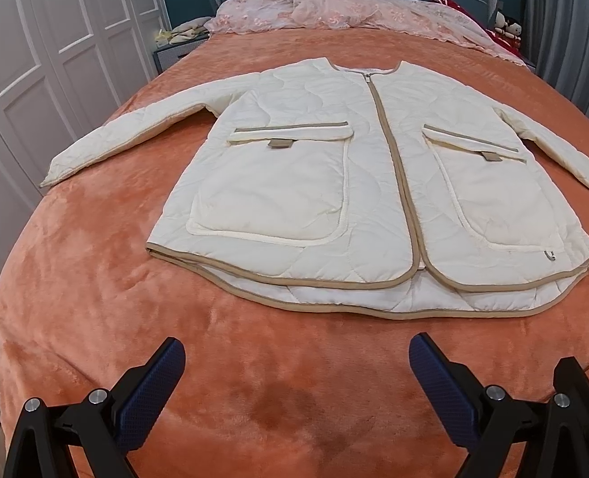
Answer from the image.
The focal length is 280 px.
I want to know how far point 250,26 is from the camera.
102.3 centimeters
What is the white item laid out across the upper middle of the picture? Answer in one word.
Jacket
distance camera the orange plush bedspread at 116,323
20.5 centimeters
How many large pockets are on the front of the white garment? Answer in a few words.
Two large pockets
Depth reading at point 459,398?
6.1 centimeters
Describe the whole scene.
A white quilted jacket with tan trim is spread out on a bed with a plush orange cover. Pale panelled doors stand on the left, and lacy pink fabric lies at the far end of the bed. Black gripper fingers reach in from the bottom of the picture.
